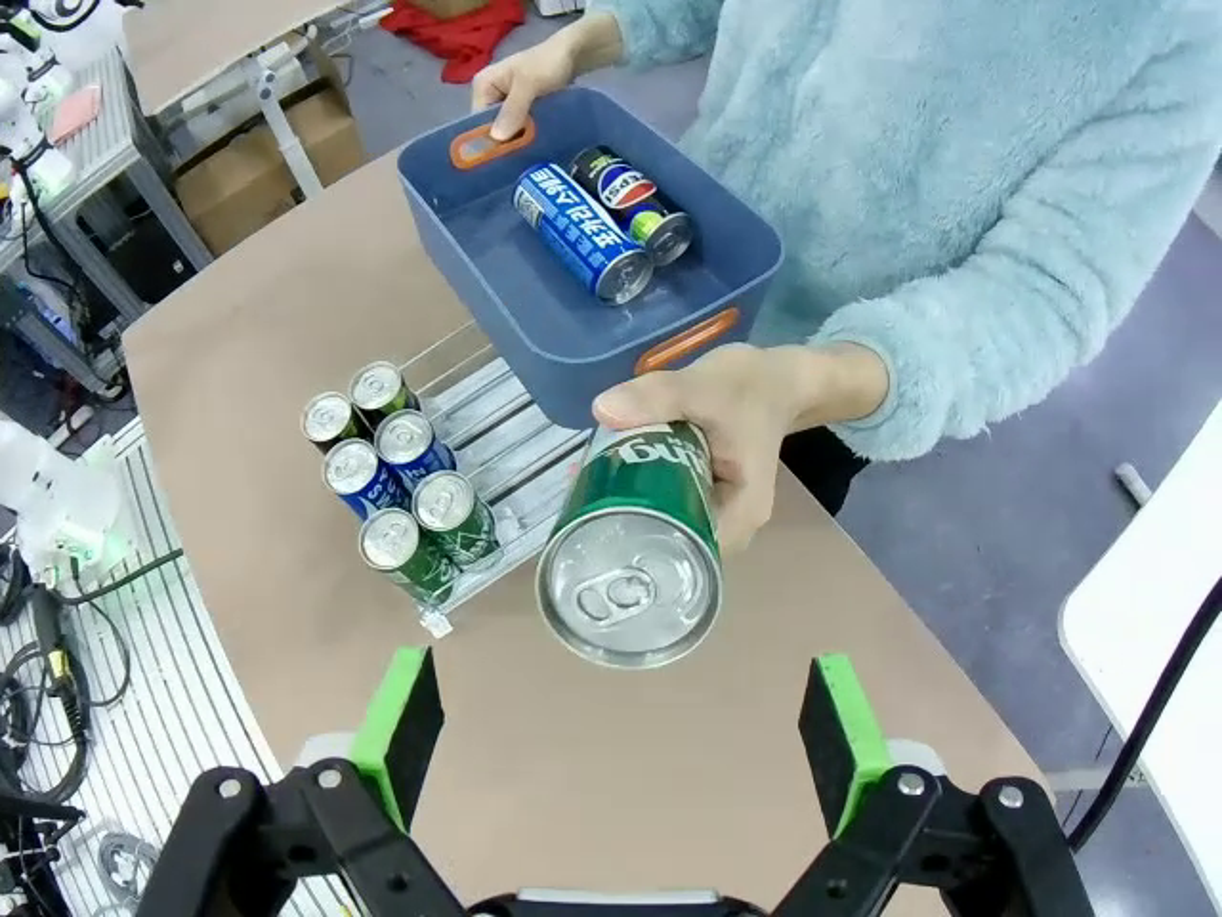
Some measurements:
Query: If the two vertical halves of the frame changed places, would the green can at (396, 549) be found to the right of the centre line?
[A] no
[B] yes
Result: [B]
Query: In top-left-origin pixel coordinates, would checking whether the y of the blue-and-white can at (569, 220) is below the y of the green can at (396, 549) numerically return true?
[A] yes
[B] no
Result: [A]
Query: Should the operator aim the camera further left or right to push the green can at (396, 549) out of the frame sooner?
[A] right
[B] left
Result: [A]
